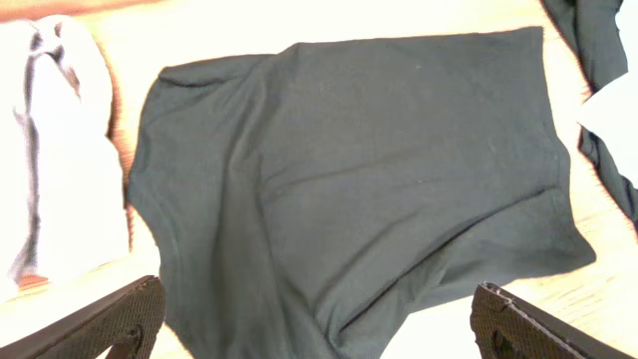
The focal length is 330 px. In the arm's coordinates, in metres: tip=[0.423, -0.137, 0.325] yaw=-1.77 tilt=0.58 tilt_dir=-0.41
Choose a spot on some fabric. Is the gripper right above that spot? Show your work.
Fabric: pixel (65, 228)
Where the gripper would land: (283, 234)
Error right in the picture ≈ -0.227 m
Error up in the picture ≈ 0.007 m
Picture right, in the arm's axes = (cos(yaw), sin(yaw)) = (cos(-1.77), sin(-1.77)) = (-0.198, -0.980)
Picture up, in the arm's axes = (-sin(yaw), cos(yaw)) = (0.980, -0.198)
Move = error right × picture right + error up × picture up = -0.227 × (-0.198, -0.980) + 0.007 × (0.980, -0.198) = (0.052, 0.221) m
New position = tip + move = (0.423, -0.137) + (0.052, 0.221) = (0.475, 0.084) m
Length of the move = √(0.052² + 0.221²) = 0.227 m
Lined up (within 0.02 m)? 0.227 ≥ 0.02, so no
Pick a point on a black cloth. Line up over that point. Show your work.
Black cloth: pixel (349, 188)
Where the gripper would land: (283, 234)
Error right in the picture ≈ 0.087 m
Error up in the picture ≈ 0.063 m
Picture right, in the arm's axes = (cos(yaw), sin(yaw)) = (cos(-1.77), sin(-1.77)) = (-0.198, -0.980)
Picture up, in the arm's axes = (-sin(yaw), cos(yaw)) = (0.980, -0.198)
Move = error right × picture right + error up × picture up = 0.087 × (-0.198, -0.980) + 0.063 × (0.980, -0.198) = (0.045, -0.098) m
New position = tip + move = (0.423, -0.137) + (0.045, -0.098) = (0.468, -0.235) m
Length of the move = √(0.045² + (-0.098)²) = 0.108 m
Lined up before moving (within 0.02 m)? 0.108 ≥ 0.02, so no
